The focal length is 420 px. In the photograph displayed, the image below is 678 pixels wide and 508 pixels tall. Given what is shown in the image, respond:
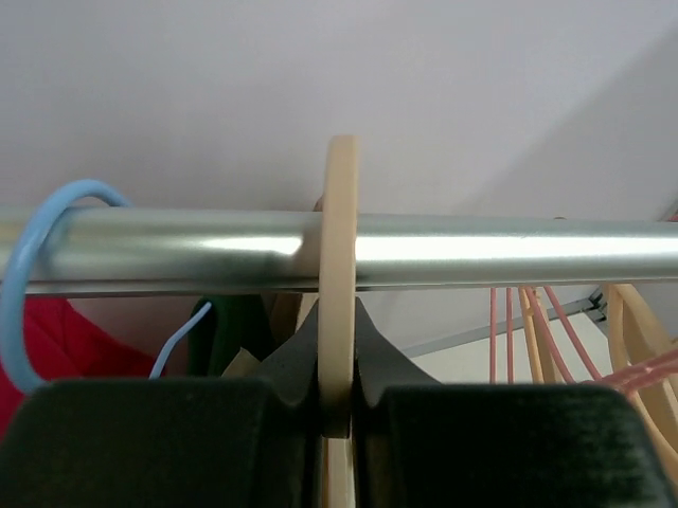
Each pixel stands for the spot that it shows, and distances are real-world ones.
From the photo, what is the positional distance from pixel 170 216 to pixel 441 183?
1.289 ft

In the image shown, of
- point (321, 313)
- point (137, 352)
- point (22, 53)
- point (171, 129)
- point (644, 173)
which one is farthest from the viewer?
point (644, 173)

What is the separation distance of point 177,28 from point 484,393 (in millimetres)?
297

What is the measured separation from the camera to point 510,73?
0.383 meters

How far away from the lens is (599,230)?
0.402ft

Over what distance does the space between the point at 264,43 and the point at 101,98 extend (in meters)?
0.115

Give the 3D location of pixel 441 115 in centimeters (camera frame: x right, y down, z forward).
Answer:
(9.3, -13.3, 38.7)

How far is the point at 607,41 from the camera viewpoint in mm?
403

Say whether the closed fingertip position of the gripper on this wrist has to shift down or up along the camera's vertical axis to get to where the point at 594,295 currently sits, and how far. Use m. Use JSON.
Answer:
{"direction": "down", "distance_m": 0.067}

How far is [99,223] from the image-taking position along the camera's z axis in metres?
0.092

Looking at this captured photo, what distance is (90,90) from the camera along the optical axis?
0.265 metres

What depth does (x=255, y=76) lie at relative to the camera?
0.298m

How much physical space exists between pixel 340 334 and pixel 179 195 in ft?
0.980

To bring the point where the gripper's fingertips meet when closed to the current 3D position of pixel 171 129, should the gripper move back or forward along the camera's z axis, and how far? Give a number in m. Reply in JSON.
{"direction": "forward", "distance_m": 0.152}

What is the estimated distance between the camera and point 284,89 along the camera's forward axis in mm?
313

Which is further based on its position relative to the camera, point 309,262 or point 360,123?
point 360,123

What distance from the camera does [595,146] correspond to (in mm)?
517

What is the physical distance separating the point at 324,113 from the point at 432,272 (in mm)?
264

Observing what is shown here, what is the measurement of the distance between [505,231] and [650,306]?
36.55 inches

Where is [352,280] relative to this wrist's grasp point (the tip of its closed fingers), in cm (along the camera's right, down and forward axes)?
(0.4, -1.3, -6.4)

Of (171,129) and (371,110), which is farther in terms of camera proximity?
(371,110)

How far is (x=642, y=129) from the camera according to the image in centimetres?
53.0

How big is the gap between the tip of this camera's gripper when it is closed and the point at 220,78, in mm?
218

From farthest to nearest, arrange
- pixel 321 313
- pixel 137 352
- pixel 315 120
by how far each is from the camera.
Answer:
pixel 137 352, pixel 315 120, pixel 321 313

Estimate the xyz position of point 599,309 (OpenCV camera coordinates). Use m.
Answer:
(0.565, 0.115, 0.904)

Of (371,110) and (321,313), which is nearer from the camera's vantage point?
(321,313)

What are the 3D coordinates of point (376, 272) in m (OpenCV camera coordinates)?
(0.008, 0.004, 0.104)
